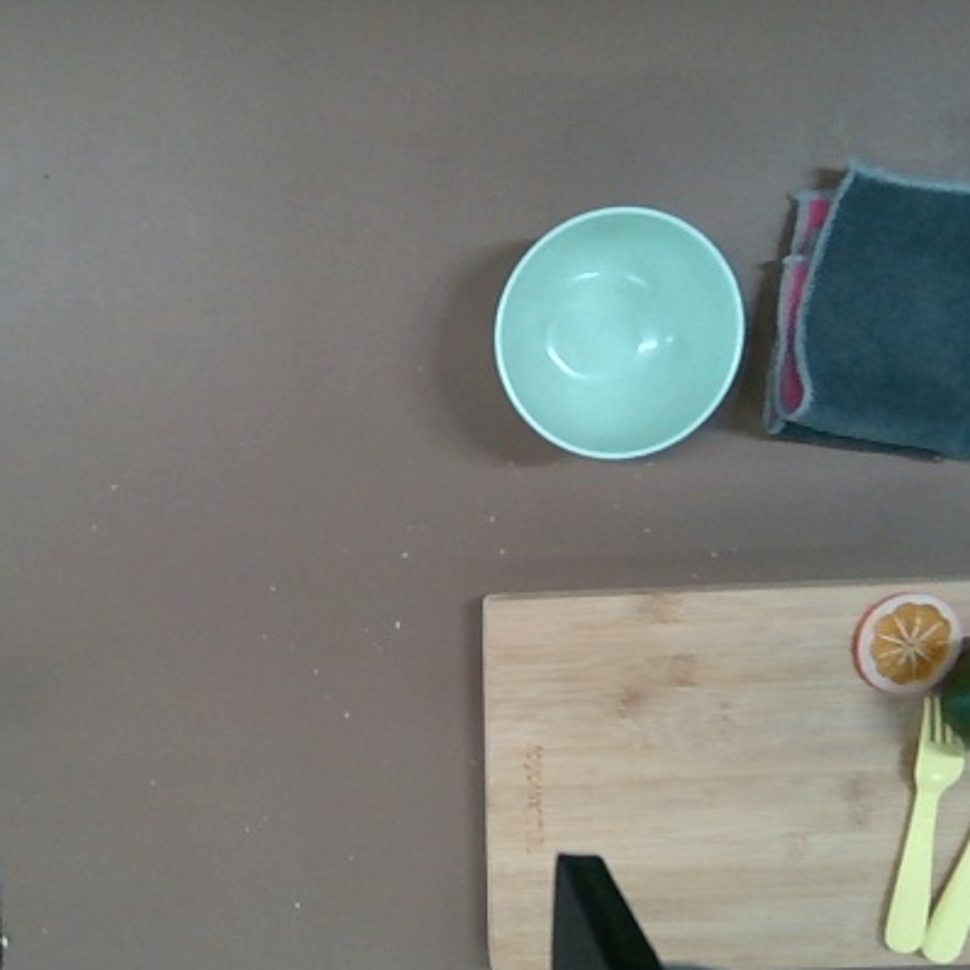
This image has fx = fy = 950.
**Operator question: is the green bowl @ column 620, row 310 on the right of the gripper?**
yes

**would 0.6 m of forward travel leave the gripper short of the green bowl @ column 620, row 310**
no

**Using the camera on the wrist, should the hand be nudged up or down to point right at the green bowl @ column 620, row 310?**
Camera frame says up.

